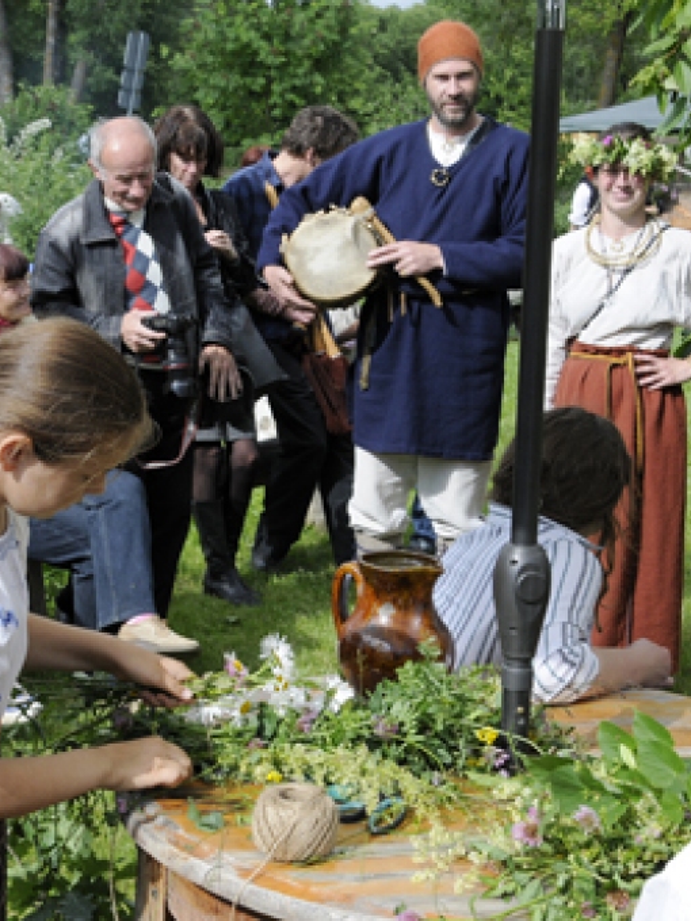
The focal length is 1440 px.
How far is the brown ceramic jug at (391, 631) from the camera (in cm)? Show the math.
Opposite edges: (373, 551), (373, 689)
True size: about 23.7 cm
Size in the image = 689 - 551 = 138 px
Distance = focal length * true size / size in the image = 1440 * 23.7 / 138 = 247.3 cm
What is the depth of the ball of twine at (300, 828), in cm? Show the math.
Opposite edges: (250, 824), (339, 824)
True size: about 12.2 cm
Size in the image = 339 - 250 = 89 px
Distance = focal length * true size / size in the image = 1440 * 12.2 / 89 = 197.4 cm
